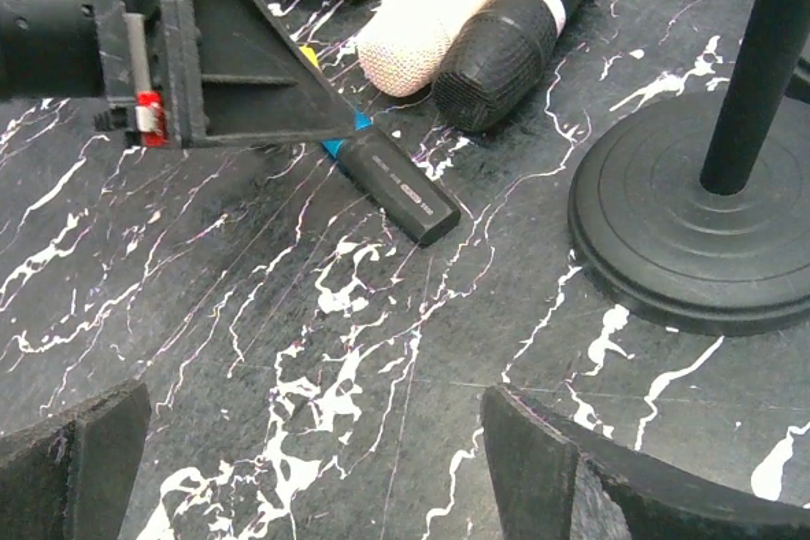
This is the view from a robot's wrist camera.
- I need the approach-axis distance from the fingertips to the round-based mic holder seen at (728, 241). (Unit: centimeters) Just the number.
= 8.1
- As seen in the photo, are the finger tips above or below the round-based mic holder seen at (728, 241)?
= below
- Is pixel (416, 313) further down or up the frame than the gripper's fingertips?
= up
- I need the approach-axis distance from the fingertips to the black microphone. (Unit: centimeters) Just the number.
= 18.1
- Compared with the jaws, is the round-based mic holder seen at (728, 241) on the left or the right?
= right
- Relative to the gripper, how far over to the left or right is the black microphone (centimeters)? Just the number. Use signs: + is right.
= +8.0
